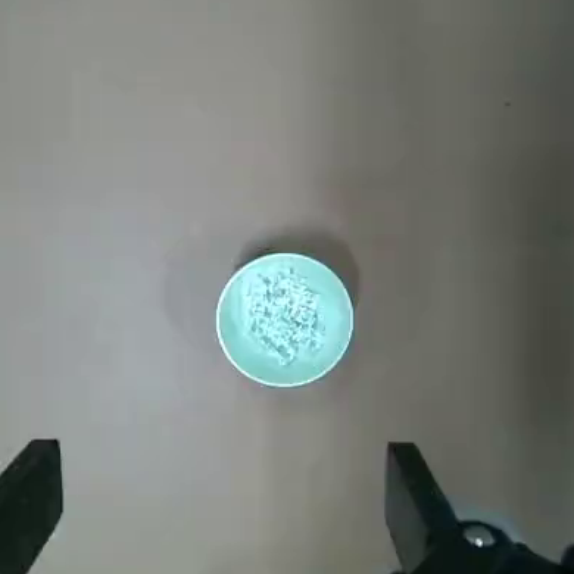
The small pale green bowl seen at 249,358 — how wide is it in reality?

Something like 13.6 centimeters.

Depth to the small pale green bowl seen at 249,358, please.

Maybe 59.0 centimeters.

